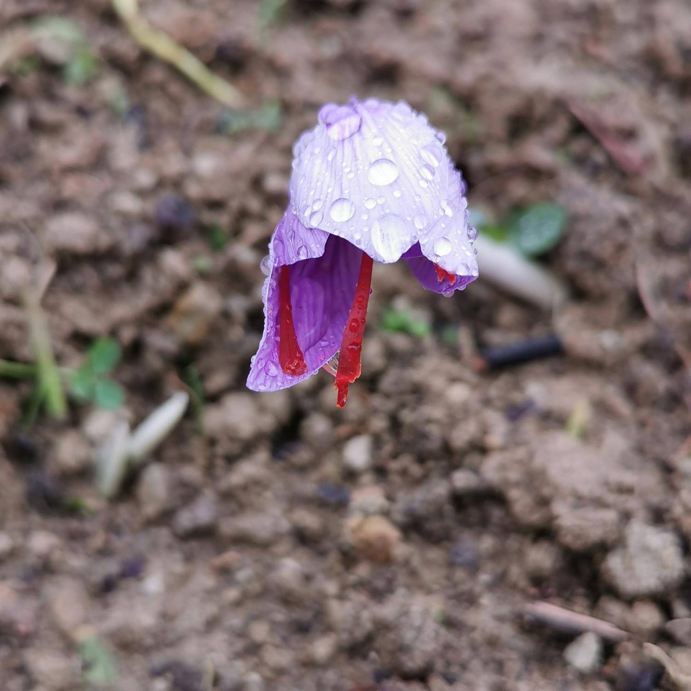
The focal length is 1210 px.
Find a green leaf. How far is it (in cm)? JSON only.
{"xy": [537, 228], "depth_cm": 24.7}
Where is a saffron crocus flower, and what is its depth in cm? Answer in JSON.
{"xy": [353, 230], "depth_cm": 15.0}
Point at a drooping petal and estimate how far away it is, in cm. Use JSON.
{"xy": [307, 299], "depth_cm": 17.4}
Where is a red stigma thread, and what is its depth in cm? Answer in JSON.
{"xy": [353, 333], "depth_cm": 15.4}
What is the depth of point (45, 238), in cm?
22.3
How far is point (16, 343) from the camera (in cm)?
21.3
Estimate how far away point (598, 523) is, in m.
0.194
